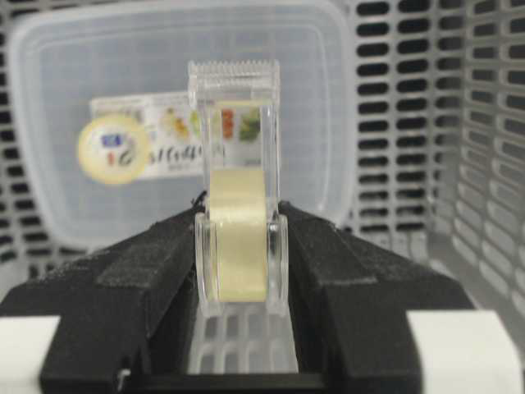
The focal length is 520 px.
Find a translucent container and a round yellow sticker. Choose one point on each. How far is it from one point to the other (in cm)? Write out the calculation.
Translucent container: at (71, 57), depth ≈ 31.6 cm
Round yellow sticker: at (113, 143), depth ≈ 32.3 cm
Offset across the image ≈ 5.7 cm
Depth offset = 32.3 − 31.6 = 0.7 cm
Straight-line distance = √(offset across the image² + depth offset²) = √(5.7² + 0.7²) = 5.7 cm
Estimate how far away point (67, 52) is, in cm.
31.5
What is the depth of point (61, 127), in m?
0.328
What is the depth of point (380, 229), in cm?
41.4
